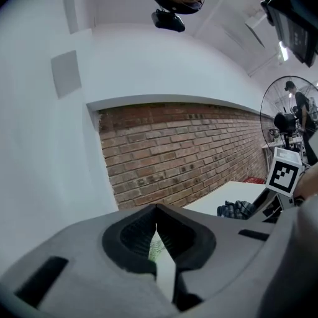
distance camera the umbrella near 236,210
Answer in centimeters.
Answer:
The umbrella near 236,210 sits 20.9 cm from the camera.
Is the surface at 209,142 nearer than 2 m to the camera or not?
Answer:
Yes.
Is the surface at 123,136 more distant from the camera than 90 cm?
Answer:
No.
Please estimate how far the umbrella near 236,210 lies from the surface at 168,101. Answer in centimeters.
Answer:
The straight-line distance between the umbrella near 236,210 and the surface at 168,101 is 74.6 cm.
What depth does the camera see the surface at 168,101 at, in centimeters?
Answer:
The surface at 168,101 sits 64.7 cm from the camera.
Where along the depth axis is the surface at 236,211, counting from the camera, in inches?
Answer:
Along the camera's viewing axis, the surface at 236,211 is 8.2 in out.
